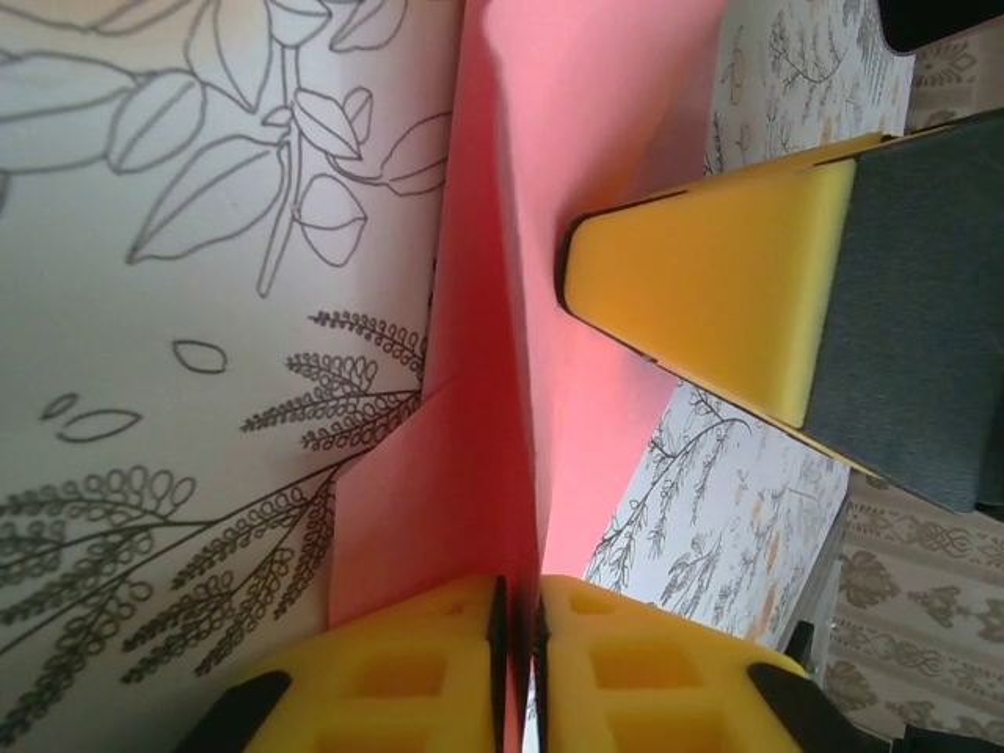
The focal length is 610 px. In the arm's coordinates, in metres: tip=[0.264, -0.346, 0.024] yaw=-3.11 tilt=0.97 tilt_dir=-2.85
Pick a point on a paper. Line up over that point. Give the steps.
Paper: pixel (225, 165)
Going straight down, the gripper lands at: (466, 580)
Offset right in the picture: about -0.035 m
Offset up in the picture: about 0.061 m
Picture right, in the arm's axes = (cos(yaw), sin(yaw)) = (cos(-3.11), sin(-3.11)) = (-1.000, -0.032)
Picture up, in the arm's axes = (-sin(yaw), cos(yaw)) = (0.032, -1.000)
Move = offset right * picture right + offset up * picture up = -0.035 * (-1.000, -0.032) + 0.061 * (0.032, -1.000) = (0.037, -0.060) m
New position = tip + move = (0.264, -0.346) + (0.037, -0.060) = (0.301, -0.406) m
Length of the move = sqrt(0.037^2 + (-0.060)^2) = 0.070 m
Already lined up (within 0.02 m)? 0.070 >= 0.02, so no
